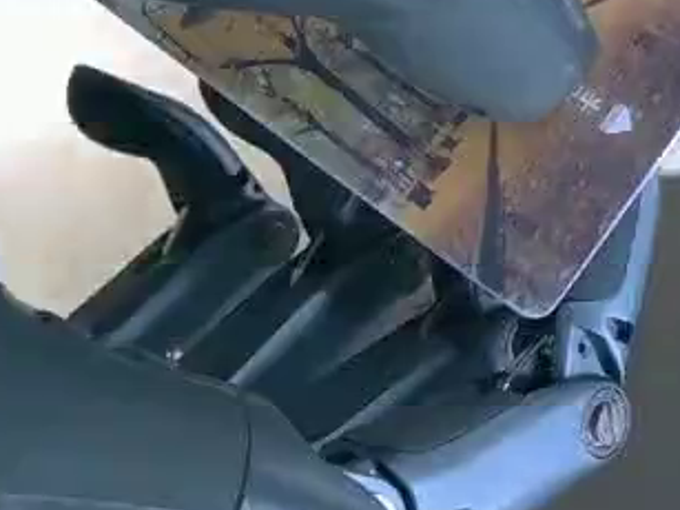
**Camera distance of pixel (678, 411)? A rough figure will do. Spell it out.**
Three hundred twenty millimetres.

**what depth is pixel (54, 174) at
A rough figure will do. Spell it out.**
Three hundred seventy millimetres.

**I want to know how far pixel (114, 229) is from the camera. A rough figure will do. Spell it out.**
Three hundred ninety-two millimetres.

